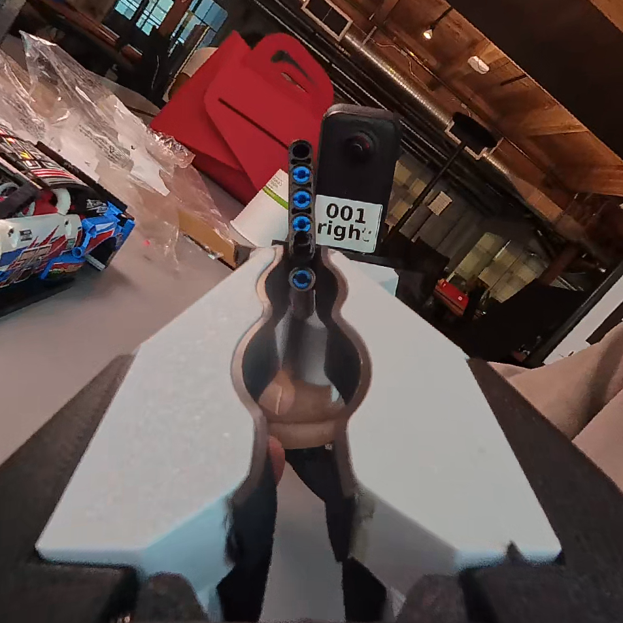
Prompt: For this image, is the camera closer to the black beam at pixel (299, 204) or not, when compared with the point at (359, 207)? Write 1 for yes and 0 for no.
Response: 1

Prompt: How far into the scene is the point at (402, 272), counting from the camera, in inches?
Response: 9.1

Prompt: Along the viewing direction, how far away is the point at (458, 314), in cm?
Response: 472.3

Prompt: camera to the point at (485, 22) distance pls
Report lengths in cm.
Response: 408.4

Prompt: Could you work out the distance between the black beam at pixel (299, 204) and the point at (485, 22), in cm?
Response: 472.7

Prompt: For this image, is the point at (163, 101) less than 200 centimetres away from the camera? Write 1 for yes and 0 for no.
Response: 0

